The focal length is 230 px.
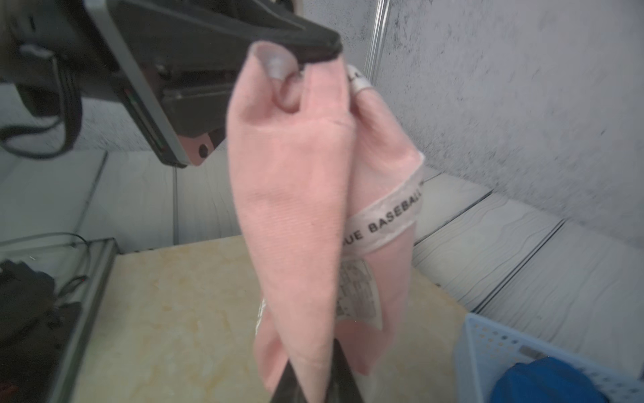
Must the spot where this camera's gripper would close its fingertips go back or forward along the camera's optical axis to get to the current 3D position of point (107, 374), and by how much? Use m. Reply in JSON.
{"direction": "forward", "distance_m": 0.226}

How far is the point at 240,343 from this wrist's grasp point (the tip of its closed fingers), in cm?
34.9

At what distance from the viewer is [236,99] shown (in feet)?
0.221

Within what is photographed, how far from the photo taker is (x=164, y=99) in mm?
97

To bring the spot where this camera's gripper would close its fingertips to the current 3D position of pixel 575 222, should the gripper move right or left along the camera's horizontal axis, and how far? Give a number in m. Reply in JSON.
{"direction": "right", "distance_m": 0.428}

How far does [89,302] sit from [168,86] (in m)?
0.498

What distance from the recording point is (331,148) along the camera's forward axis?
62mm

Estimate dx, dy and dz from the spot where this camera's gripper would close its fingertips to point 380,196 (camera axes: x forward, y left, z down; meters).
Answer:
(-0.021, -0.020, -0.056)

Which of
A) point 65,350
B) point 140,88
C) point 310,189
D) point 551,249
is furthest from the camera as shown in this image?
point 551,249

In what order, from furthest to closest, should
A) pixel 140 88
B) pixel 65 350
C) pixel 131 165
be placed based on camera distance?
1. pixel 131 165
2. pixel 65 350
3. pixel 140 88

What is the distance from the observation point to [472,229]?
501mm

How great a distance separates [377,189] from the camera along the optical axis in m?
0.074

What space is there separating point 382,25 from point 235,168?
74.4 centimetres

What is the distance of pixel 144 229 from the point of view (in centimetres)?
56.8

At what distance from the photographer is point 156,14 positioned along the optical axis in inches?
3.09

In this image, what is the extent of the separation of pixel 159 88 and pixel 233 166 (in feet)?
0.204

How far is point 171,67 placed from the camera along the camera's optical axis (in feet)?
0.297

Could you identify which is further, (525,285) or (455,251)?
(455,251)

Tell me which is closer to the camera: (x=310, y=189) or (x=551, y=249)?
(x=310, y=189)

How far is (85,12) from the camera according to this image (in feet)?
0.286

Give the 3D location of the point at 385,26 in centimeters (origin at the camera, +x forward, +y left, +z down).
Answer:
(61.3, -18.6, -47.6)

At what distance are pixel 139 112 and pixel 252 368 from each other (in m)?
0.362

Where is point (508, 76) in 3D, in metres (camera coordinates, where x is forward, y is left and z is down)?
(0.419, -0.356, -0.241)

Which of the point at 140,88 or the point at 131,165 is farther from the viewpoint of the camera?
the point at 131,165

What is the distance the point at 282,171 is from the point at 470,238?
0.570 m

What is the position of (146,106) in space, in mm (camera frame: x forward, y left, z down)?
(102, 78, -46)

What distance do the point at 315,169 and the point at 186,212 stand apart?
0.637m
